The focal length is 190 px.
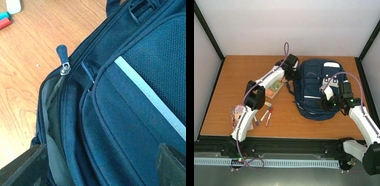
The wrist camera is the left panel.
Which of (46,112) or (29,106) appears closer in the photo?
(46,112)

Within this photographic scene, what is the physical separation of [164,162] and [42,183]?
5.9 centimetres

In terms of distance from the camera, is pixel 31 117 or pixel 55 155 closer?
pixel 55 155

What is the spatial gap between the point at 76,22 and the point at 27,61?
0.100m

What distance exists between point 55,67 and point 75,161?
153 millimetres

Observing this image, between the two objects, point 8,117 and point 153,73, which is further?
point 8,117

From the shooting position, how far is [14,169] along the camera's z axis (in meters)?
0.070

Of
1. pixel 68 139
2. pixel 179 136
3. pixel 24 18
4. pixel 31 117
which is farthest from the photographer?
pixel 24 18

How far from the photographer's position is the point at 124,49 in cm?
20.0

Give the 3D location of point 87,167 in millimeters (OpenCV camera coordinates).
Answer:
(-5, 71, 186)

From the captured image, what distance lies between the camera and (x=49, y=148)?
7.78 inches

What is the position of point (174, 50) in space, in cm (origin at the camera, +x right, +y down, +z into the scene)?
(8.2, -4.3, 19.0)

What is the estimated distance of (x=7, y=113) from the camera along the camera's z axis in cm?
27.8

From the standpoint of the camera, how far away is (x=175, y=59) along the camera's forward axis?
0.187 meters

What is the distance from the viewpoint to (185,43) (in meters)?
0.190

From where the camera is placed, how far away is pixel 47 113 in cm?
21.3

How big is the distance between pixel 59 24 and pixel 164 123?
23.5 cm

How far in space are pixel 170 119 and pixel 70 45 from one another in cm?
19.4

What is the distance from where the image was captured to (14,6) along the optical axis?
1.107 ft

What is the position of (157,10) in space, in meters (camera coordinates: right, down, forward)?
(0.074, -0.095, 0.214)

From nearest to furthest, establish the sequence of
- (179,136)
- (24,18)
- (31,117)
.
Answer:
(179,136)
(31,117)
(24,18)

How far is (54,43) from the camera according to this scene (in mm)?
306

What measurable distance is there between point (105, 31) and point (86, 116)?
11.1cm
